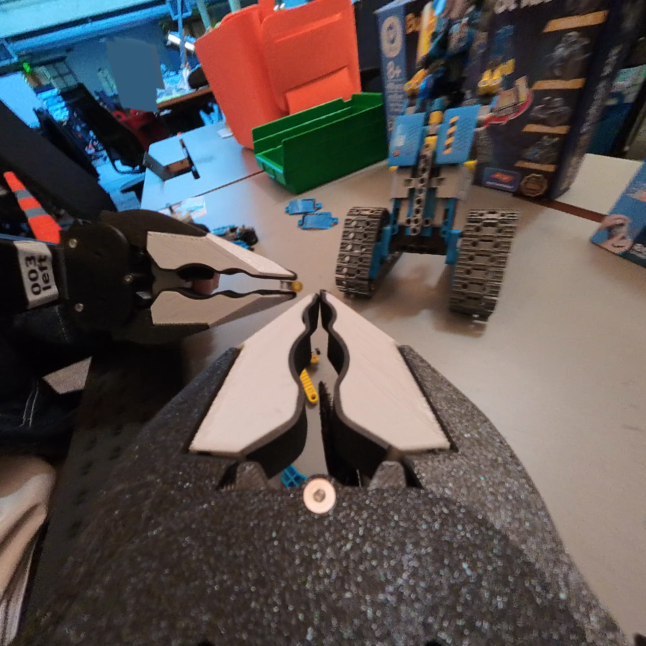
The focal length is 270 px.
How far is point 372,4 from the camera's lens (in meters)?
1.079

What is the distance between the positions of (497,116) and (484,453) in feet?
1.529

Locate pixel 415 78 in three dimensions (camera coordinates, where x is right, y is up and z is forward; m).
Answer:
(0.088, 0.231, 0.256)

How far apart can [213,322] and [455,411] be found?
0.164m

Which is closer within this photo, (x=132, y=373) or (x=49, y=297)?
(x=49, y=297)

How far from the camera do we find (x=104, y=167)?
3922mm

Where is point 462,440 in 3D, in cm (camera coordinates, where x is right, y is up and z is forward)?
(3.4, -2.8, 6.5)

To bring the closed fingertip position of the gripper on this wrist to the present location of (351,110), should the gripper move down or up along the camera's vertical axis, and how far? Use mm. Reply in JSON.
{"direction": "up", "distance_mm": 528}

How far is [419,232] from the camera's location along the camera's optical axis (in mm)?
244

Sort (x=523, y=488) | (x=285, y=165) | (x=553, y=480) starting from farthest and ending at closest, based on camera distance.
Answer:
(x=285, y=165) > (x=553, y=480) > (x=523, y=488)

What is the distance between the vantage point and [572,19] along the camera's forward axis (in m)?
0.259

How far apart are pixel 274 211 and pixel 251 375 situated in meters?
0.515

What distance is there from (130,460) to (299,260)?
0.358m

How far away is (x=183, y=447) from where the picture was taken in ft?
0.210

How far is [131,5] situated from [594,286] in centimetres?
713.7

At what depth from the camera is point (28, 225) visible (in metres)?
2.387

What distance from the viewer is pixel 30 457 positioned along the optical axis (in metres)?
0.258

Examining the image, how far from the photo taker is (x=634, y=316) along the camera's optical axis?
0.756 feet

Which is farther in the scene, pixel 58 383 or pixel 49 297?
pixel 58 383

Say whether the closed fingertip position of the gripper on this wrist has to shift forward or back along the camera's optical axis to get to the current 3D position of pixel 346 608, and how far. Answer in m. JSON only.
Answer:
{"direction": "back", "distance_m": 0.113}

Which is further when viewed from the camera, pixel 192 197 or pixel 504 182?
pixel 192 197

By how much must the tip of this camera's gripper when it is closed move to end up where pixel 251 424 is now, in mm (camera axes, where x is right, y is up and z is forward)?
(-17, -41, -83)

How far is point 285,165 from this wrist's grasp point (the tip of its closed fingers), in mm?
467

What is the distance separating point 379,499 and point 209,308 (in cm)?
16.9

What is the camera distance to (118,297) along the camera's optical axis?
0.186m

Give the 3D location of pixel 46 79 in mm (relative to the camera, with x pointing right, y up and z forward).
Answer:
(-4302, 3793, 4223)

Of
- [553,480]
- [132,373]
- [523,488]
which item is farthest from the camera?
[132,373]
